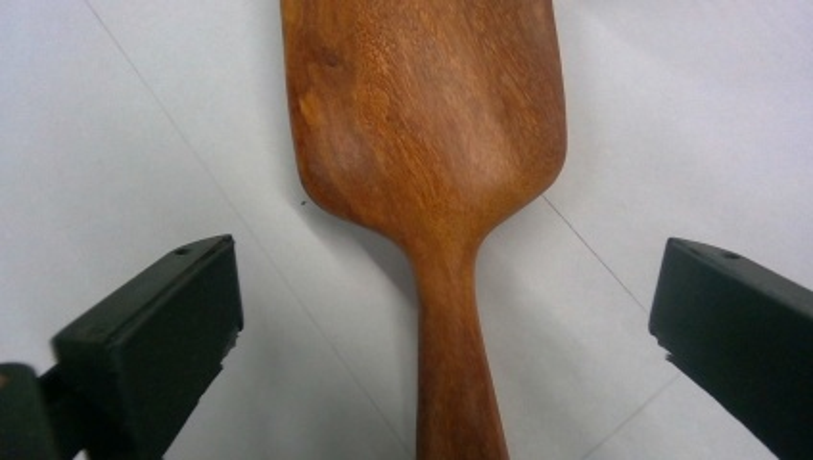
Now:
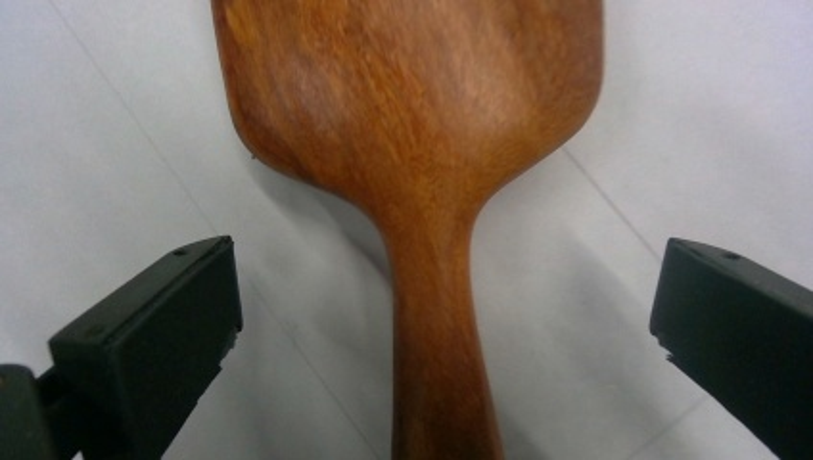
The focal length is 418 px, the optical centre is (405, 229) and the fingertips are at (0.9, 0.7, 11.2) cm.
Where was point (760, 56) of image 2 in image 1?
[687, 128]
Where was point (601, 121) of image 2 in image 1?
[571, 177]
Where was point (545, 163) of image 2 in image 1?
[529, 209]
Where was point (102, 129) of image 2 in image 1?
[182, 181]
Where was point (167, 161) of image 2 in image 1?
[234, 206]
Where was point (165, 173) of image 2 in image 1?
[232, 215]
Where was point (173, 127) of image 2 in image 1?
[240, 180]
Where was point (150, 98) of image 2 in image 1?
[222, 158]
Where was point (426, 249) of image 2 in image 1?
[443, 270]
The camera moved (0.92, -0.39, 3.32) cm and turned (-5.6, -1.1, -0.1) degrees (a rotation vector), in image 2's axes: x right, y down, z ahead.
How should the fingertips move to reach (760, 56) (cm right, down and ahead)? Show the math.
In image 1: (687, 128)
Lens distortion: small
Without the rotation = (687, 128) rotated by (5.6, 1.1, 0.1) degrees = (708, 82)
Disparity in x = 708 − 760 = -52 px
Pixels from centre = 708 − 405 = 303 px
Depth = (focal length × move right − pixels from centre × move ahead) / disparity = (418 × 0.92 − 303 × 3.32) / (-52) = (384.56 − 1005.96) / (-52) = -621.4 / (-52) = 11.9 cm
Right of the camera = (x − centre x) × depth / focal length = (760 − 405) × 11.9 / 418 = 10.1 cm
Down from the camera = (y − centre y) × depth / focal length = (56 − 229) × 11.9 / 418 = -4.9 cm
Offset = (right, down, depth) − fingertips = (10.1, -4.9, 11.9) − (0.9, 0.7, 11.2) = (9.2, -5.6, 0.7) cm
Between the fingers? no
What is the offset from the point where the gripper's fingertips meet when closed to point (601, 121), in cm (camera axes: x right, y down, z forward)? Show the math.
In image 1: (571, 177)
Lens distortion: small
Without the rotation = (571, 177) rotated by (5.6, 1.1, 0.1) degrees = (583, 135)
Disparity in x = 583 − 601 = -18 px
Pixels from centre = 583 − 405 = 178 px
Depth = (focal length × move right − pixels from centre × move ahead) / disparity = (418 × 0.92 − 178 × 3.32) / (-18) = (384.56 − 590.96) / (-18) = -206.4 / (-18) = 11.5 cm
Right of the camera = (x − centre x) × depth / focal length = (601 − 405) × 11.5 / 418 = 5.4 cm
Down from the camera = (y − centre y) × depth / focal length = (121 − 229) × 11.5 / 418 = -3.0 cm
Offset = (right, down, depth) − fingertips = (5.4, -3.0, 11.5) − (0.9, 0.7, 11.2) = (4.5, -3.7, 0.3) cm
Between the fingers? no
